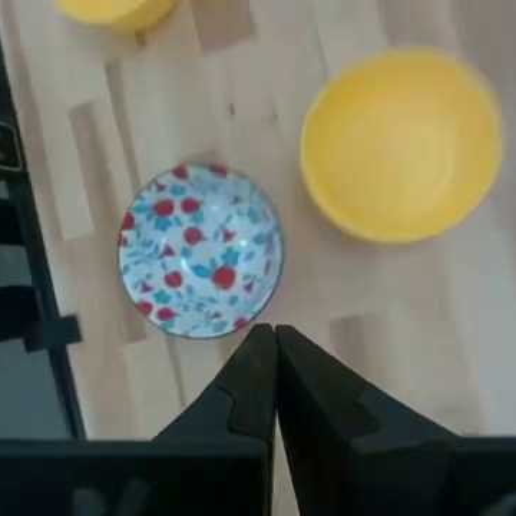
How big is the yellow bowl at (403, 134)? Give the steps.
Real span ~ 11.9 cm
Edge pixels: (301, 145), (502, 145)
Span in the image = 502 - 301 = 201 px
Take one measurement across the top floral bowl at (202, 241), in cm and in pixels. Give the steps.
Real span ~ 11.9 cm
Edge pixels: (201, 165), (201, 337)
Span in the image = 337 - 165 = 172 px
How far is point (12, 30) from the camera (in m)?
0.426
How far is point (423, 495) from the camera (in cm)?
4.1
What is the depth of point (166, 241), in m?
0.365
